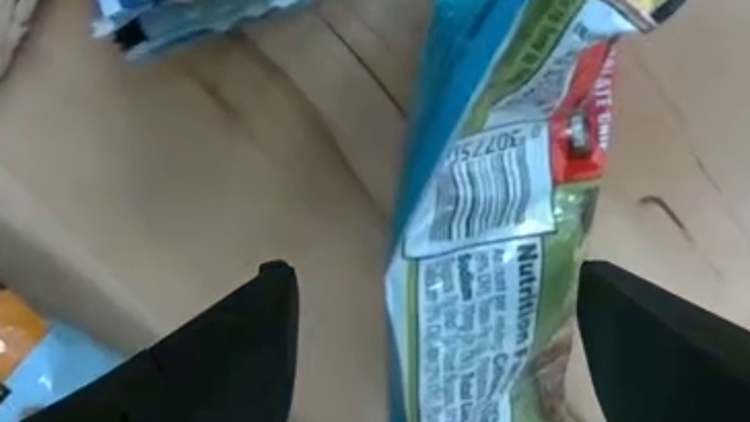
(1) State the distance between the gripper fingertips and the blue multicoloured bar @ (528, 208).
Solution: 21 mm.
